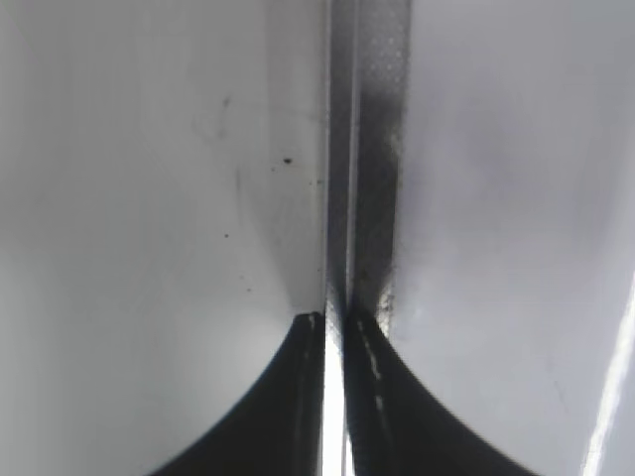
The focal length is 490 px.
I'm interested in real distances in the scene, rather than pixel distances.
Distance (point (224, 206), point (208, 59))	3.2cm
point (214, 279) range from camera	11.9cm
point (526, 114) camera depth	10.4cm
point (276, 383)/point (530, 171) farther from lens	point (530, 171)
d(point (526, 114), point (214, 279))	8.0cm
